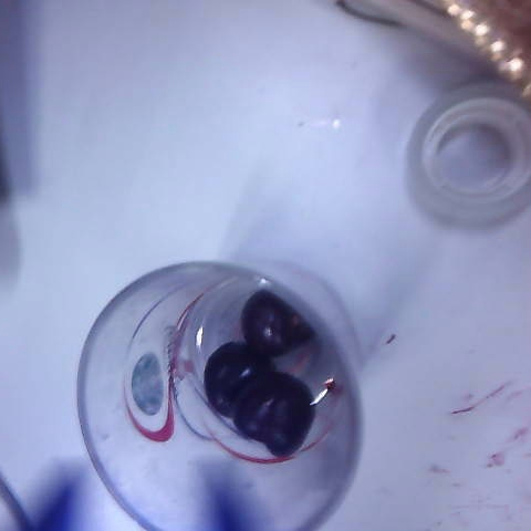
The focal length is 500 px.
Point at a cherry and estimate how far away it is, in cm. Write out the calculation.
Location: (233, 364)
Opposite edges: (209, 399), (250, 351)
Span in pixels = √((250 - 209)² + (399 - 351)²) = 63 px
Actual span ≈ 2.5 cm
Distance from the camera = focal length · actual span / span in pixels = 500 · 2.5 / 63 = 19.8 cm
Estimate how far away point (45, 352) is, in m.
0.258
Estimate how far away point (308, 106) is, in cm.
20.9
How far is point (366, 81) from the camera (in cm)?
20.1
